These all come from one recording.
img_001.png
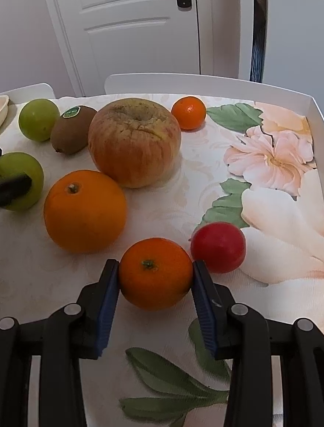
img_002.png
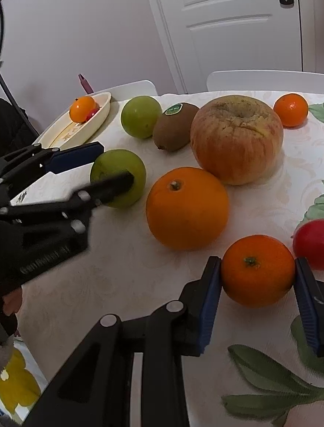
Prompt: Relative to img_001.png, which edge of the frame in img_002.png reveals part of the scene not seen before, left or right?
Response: Left

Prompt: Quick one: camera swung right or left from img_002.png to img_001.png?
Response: Right

